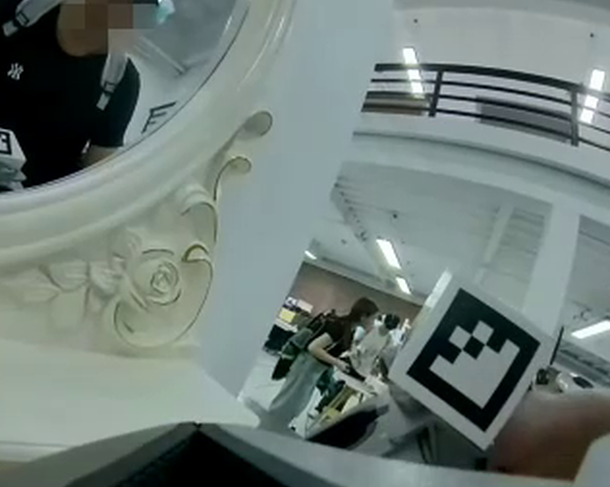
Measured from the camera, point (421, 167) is 2.482 metres away.
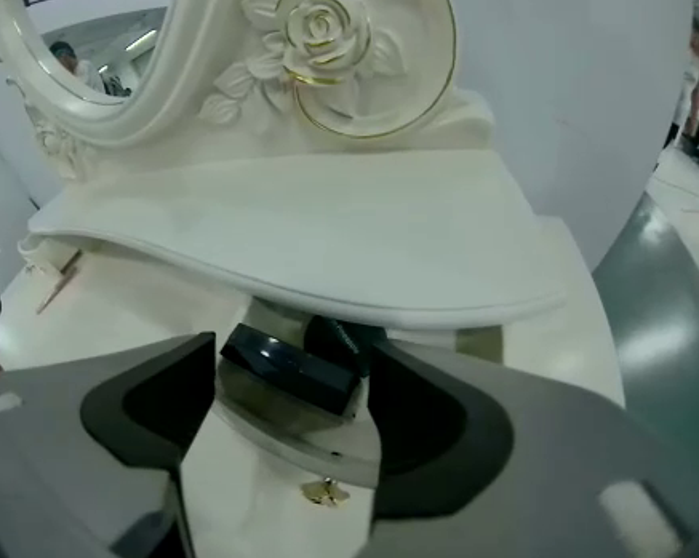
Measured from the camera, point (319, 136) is 0.173 metres away.
